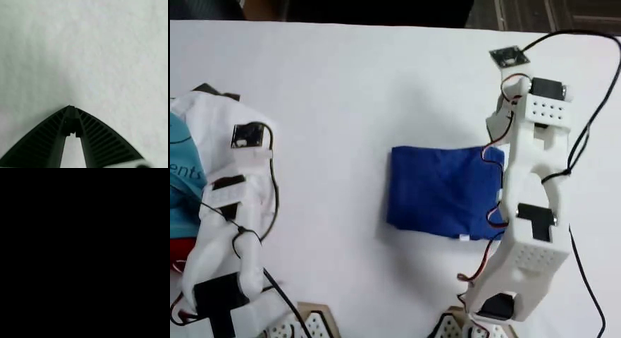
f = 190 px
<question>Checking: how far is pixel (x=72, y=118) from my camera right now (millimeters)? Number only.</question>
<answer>118</answer>
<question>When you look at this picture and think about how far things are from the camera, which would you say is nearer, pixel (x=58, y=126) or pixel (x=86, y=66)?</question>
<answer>pixel (x=58, y=126)</answer>
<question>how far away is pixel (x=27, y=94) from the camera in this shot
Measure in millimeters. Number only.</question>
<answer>150</answer>
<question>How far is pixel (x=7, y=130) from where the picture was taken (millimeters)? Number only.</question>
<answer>156</answer>
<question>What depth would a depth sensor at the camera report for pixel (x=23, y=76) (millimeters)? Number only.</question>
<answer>148</answer>
